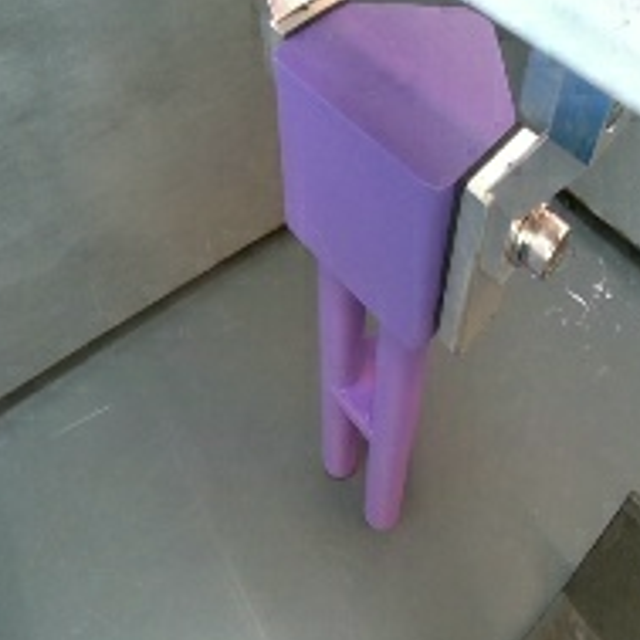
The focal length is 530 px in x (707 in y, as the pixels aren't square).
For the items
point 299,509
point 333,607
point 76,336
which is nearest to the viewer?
point 333,607

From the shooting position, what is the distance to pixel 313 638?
0.205m

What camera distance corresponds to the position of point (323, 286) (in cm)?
18.7

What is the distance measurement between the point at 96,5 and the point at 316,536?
0.225m

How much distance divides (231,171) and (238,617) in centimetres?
18.0

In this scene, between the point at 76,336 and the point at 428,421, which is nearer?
the point at 428,421

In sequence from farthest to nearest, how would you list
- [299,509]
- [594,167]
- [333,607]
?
[594,167], [299,509], [333,607]

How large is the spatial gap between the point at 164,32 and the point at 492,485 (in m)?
0.240

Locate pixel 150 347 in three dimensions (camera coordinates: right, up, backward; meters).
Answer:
(-0.089, -0.011, -0.284)

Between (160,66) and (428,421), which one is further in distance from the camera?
(160,66)

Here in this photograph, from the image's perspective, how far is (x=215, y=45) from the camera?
0.980 feet

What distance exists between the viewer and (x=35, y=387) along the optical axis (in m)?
0.273

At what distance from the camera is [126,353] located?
28.3 cm

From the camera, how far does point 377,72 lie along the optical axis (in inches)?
5.48

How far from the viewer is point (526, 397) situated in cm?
25.4

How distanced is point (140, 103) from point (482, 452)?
0.218 meters

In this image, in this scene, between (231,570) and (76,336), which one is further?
(76,336)

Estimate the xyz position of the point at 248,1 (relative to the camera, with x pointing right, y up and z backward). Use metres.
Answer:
(-0.040, 0.135, -0.305)

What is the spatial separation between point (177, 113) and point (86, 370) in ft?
0.371

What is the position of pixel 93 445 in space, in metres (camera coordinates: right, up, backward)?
(-0.108, -0.045, -0.256)

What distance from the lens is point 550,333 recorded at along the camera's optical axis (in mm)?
273

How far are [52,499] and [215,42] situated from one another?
7.67 inches

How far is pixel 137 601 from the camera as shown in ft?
0.714
